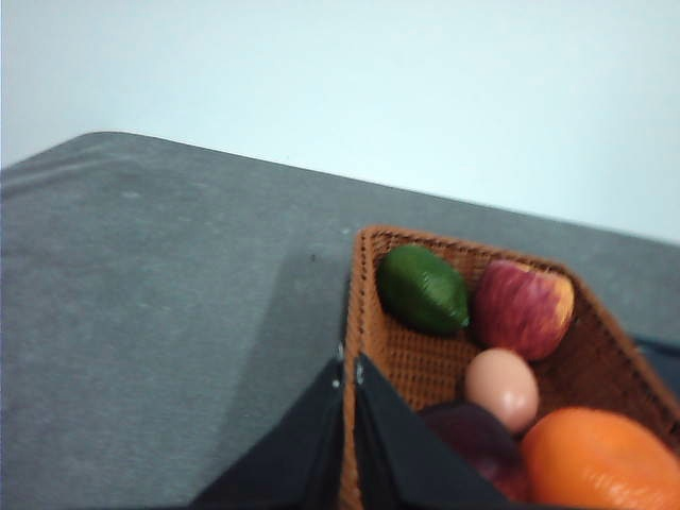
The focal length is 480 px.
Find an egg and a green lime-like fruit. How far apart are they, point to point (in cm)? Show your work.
Egg: at (503, 388), depth: about 28.9 cm
Green lime-like fruit: at (424, 288), depth: about 36.4 cm
Gap across the image: about 6.5 cm
Depth gap = 36.4 - 28.9 = 7.5 cm
Straight-line distance = sqrt(gap across the image^2 + depth gap^2) = sqrt(6.5^2 + 7.5^2) = 9.9 cm
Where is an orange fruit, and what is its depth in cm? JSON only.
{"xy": [600, 457], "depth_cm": 22.1}
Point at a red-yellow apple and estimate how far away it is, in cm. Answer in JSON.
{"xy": [523, 308], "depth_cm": 34.4}
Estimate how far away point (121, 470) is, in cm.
24.5
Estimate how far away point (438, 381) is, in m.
0.339
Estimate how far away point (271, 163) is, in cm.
73.1
